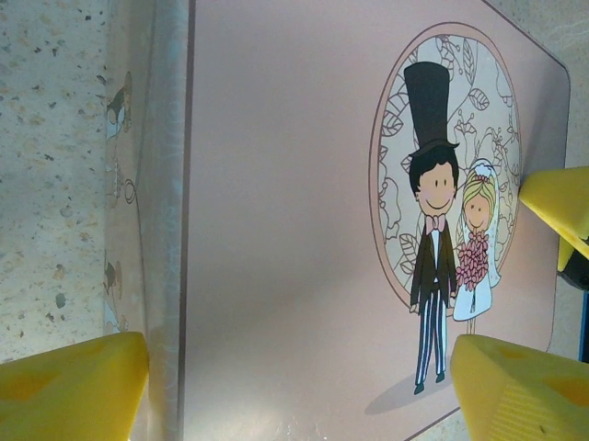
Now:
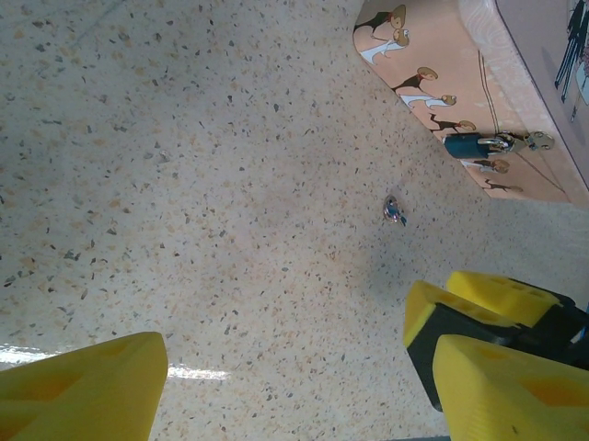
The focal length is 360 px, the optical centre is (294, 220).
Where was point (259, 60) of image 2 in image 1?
out of view
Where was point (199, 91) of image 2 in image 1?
out of view
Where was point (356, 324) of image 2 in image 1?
out of view
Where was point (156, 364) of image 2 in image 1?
on the gripper
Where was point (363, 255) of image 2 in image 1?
out of view
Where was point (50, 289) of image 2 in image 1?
out of view
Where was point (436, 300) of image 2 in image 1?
moved
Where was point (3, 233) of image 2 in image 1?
out of view
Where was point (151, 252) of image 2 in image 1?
out of view
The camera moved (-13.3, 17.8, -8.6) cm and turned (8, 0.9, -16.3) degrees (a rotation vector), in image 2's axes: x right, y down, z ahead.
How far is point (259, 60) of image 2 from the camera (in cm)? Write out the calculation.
In image 1: out of view, so can't triangulate
Depth by eye ≈ 18.6 cm
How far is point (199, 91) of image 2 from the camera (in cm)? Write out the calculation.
In image 1: out of view, so can't triangulate
Depth by eye ≈ 17.0 cm
